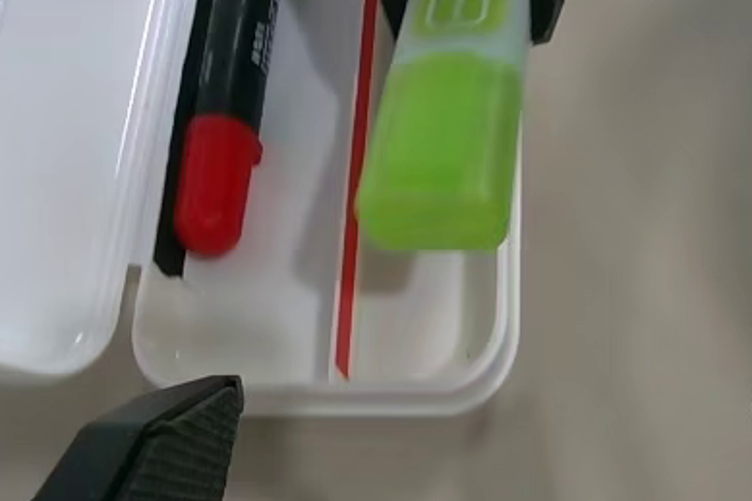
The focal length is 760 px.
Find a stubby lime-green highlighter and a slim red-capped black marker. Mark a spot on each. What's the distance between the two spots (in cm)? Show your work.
Stubby lime-green highlighter: pixel (441, 159), depth ≈ 10.3 cm
Slim red-capped black marker: pixel (223, 149), depth ≈ 16.1 cm
Difference in the image plane ≈ 5.0 cm
Depth difference = 16.1 − 10.3 = 5.8 cm
Distance = √(difference in the image plane² + depth difference²) = √(5.0² + 5.8²) = 7.7 cm
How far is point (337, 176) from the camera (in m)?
0.178
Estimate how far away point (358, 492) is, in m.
0.173
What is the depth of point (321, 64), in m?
0.187
